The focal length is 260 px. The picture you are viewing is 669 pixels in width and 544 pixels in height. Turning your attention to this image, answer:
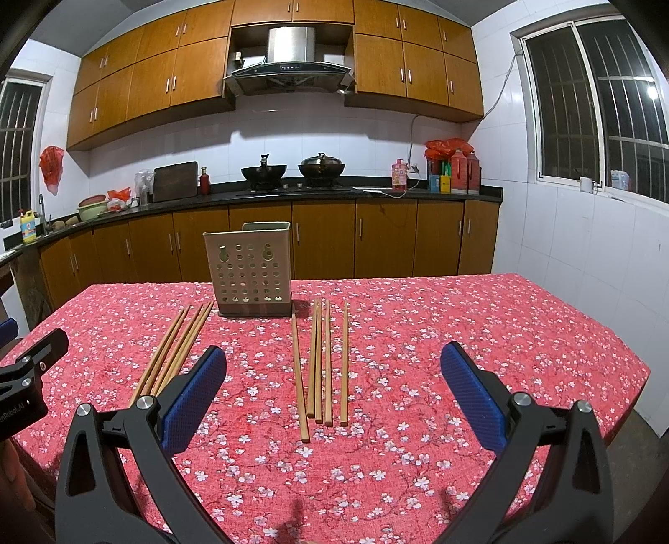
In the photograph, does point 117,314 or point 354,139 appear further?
point 354,139

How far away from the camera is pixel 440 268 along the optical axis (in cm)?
177.6

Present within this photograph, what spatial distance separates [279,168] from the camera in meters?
1.592

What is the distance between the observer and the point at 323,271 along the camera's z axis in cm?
164.7

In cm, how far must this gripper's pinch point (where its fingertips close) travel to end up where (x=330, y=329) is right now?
26.0

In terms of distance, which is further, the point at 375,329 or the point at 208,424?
the point at 375,329

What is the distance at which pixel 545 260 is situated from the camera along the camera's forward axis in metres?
1.276

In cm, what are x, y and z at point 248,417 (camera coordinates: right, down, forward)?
(-8.6, 14.7, 22.0)

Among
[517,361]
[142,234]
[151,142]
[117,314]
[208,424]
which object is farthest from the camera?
[151,142]

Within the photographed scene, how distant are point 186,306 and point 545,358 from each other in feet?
2.028

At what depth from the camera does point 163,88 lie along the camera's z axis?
1203mm

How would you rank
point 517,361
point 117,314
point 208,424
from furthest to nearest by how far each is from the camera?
1. point 117,314
2. point 517,361
3. point 208,424

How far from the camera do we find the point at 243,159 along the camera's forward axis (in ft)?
6.054

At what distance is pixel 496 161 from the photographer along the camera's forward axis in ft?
5.389

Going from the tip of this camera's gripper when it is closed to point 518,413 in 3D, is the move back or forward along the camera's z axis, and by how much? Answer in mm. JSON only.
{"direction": "back", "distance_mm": 75}

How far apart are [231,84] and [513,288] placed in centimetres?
200.7

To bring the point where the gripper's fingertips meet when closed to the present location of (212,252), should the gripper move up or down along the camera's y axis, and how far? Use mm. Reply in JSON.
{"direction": "up", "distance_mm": 67}

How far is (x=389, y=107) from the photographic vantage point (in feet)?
5.867

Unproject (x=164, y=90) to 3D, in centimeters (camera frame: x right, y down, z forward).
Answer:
(-123.5, -131.9, 121.0)

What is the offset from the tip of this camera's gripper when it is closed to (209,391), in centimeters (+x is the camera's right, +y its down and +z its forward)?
(-5.0, 1.1, -4.4)

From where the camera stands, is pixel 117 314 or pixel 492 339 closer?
pixel 492 339

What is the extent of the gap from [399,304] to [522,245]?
5.363 feet

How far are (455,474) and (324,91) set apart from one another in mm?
2308

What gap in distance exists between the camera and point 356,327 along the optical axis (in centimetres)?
39.3

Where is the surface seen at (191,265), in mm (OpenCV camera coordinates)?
(-920, -38, 1486)

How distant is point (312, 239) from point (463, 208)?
1.093m

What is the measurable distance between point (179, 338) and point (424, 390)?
347 millimetres
